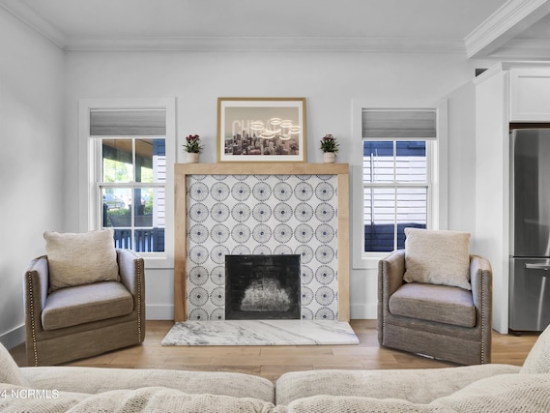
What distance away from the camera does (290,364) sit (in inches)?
109

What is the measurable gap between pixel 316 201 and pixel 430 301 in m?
1.43

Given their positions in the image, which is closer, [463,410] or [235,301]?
[463,410]

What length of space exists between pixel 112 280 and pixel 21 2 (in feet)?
7.79

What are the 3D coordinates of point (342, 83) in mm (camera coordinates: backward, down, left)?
(-3850, -1249, -690)

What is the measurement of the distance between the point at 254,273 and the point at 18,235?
2.11 meters

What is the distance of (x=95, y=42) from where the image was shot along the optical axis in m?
3.77

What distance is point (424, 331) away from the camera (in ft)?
9.23

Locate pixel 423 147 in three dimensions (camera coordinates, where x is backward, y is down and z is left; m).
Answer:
(-4.02, -0.63, -1.59)

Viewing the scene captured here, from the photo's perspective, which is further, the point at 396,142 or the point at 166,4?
the point at 396,142

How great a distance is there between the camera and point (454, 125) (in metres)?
3.85

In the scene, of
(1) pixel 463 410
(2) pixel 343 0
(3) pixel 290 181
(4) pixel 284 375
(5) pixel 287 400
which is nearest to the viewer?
(1) pixel 463 410

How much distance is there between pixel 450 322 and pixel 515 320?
103cm

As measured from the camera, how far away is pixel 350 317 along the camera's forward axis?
12.6 ft

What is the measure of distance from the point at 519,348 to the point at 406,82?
2.62 metres

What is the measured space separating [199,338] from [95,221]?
1.72 m

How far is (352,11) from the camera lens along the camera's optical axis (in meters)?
3.21

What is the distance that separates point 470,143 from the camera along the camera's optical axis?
380 cm

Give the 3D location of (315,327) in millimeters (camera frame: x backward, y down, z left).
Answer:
(-3488, 1112, -375)

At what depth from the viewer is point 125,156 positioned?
13.3 ft

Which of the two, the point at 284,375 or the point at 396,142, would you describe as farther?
the point at 396,142

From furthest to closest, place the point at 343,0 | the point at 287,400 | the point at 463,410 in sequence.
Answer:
1. the point at 343,0
2. the point at 287,400
3. the point at 463,410

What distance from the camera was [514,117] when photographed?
10.9ft
